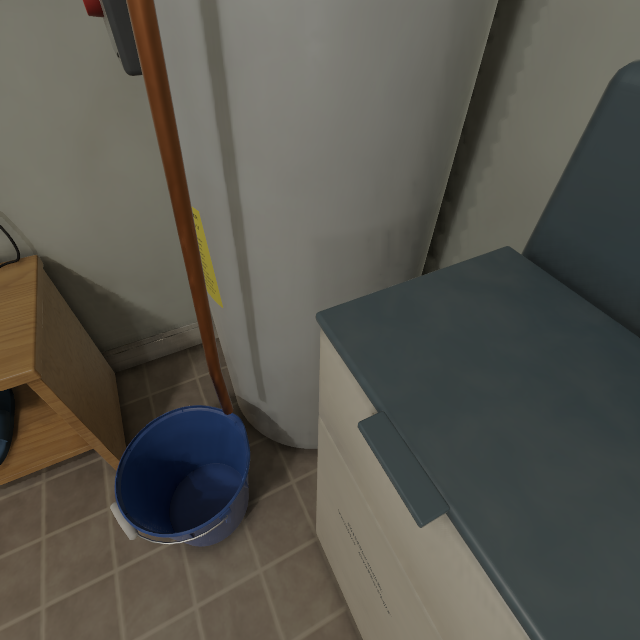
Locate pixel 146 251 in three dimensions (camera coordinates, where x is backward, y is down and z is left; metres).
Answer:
(-1.028, -0.192, 0.485)

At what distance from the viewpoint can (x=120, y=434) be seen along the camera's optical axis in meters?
1.067

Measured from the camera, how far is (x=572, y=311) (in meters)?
0.363

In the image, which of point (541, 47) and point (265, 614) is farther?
point (265, 614)

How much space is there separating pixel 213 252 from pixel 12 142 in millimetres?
514

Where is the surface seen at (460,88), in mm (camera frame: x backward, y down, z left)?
(-479, -302, -183)

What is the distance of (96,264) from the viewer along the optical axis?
988 millimetres

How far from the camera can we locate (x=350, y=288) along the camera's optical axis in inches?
24.65

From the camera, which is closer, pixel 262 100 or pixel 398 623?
pixel 262 100

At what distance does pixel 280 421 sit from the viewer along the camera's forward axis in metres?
0.977

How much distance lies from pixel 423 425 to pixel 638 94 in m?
0.327

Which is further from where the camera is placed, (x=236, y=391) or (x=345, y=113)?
(x=236, y=391)

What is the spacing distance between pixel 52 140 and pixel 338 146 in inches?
27.05

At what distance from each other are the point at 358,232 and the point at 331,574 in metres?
0.806

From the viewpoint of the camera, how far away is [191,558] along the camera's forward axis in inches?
35.10

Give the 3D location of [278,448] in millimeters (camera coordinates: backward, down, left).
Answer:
(-1082, 379, 122)

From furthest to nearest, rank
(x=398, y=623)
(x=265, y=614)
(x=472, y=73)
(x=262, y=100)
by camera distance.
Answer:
(x=265, y=614), (x=472, y=73), (x=398, y=623), (x=262, y=100)

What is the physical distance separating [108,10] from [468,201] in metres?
0.673

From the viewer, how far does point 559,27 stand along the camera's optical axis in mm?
530

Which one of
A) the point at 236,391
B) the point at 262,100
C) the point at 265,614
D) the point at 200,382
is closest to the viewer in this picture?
the point at 262,100

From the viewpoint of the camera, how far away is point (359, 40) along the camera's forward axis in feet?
1.223

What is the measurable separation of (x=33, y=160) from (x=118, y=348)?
0.604 meters

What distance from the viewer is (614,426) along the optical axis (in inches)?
10.99
